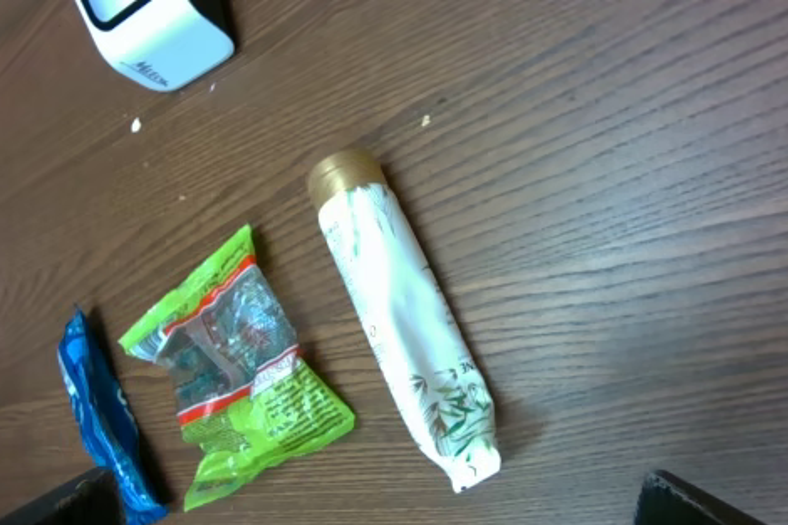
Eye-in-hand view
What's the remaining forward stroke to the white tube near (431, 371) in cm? 18.5 centimeters.
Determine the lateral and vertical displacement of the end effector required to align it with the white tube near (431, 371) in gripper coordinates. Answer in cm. 3.0 centimeters to the right, 9.0 centimeters down.
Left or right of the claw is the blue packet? Left.
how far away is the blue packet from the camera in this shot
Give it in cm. 45.2 centimeters.
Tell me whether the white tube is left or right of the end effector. Right.
